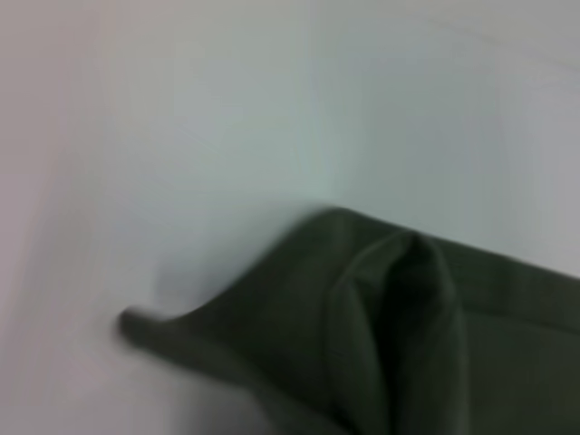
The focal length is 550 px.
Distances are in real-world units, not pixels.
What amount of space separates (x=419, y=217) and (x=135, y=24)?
0.19 m

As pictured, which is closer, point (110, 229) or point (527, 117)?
point (110, 229)

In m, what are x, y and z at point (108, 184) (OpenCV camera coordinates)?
(-0.084, -0.018, 0.265)

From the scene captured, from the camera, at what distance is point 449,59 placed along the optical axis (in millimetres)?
380

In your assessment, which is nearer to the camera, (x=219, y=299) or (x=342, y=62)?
(x=219, y=299)

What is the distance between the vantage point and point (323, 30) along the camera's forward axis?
347 millimetres

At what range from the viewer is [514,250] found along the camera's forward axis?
34.6 cm

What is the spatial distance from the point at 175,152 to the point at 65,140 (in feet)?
0.17

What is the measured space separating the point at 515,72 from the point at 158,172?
273 millimetres

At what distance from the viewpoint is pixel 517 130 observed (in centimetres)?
38.2

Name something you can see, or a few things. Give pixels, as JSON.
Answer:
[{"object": "shirt", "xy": [399, 327]}]

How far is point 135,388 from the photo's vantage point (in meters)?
0.24

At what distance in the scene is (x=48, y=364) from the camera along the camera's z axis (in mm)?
230

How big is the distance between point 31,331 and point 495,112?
1.028 ft

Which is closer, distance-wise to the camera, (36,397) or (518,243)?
(36,397)

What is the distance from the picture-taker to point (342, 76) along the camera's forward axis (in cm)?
34.1

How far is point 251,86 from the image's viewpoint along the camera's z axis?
1.031ft

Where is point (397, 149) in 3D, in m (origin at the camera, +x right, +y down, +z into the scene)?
(0.070, -0.044, 0.339)
